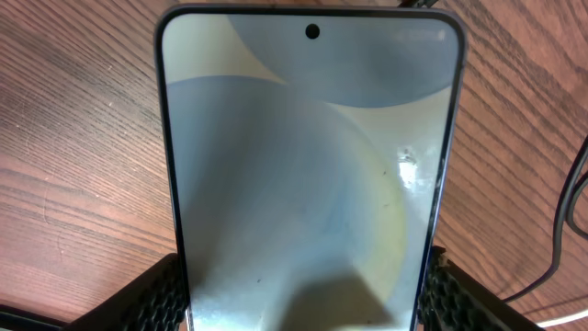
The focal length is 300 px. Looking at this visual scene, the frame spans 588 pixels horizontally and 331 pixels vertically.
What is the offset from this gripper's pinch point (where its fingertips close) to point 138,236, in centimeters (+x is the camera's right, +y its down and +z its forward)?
(-12.9, 2.5, 15.0)

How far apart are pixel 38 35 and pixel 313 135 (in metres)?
0.169

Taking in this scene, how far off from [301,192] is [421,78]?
0.038 metres

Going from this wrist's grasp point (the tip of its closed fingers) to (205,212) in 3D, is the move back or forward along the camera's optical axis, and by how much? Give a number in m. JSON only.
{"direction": "back", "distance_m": 0.017}

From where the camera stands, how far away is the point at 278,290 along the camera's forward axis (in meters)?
0.090

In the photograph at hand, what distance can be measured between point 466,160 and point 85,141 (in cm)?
25.7

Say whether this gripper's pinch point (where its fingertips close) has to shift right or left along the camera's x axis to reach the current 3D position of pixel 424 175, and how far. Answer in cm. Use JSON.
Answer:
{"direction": "right", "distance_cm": 3.4}

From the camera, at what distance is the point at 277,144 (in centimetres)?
7.1

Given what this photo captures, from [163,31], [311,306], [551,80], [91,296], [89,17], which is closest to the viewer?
[163,31]

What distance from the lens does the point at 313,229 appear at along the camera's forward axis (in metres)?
0.080

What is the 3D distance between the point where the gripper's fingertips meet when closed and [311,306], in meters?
0.012

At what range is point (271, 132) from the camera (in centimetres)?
7.0

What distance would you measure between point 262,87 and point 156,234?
221 millimetres

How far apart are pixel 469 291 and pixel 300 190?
0.157 feet

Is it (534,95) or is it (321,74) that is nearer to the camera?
(321,74)

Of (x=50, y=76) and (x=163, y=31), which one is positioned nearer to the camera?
(x=163, y=31)

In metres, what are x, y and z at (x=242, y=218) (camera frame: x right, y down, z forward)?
(-0.014, 0.014, 0.079)

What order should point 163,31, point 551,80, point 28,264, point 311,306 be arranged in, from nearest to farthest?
point 163,31
point 311,306
point 551,80
point 28,264

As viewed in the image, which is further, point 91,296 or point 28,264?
point 91,296

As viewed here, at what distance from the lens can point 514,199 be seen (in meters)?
0.236

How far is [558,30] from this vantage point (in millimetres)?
160

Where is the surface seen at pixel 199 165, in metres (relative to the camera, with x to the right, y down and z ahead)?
(-0.023, 0.000, 0.073)

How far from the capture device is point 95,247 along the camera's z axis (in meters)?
0.252

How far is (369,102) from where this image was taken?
2.69 inches

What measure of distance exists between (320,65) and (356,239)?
4.7cm

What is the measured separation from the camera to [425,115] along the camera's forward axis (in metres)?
0.070

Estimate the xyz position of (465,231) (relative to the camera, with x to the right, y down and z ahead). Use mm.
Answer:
(148, 57, 258)
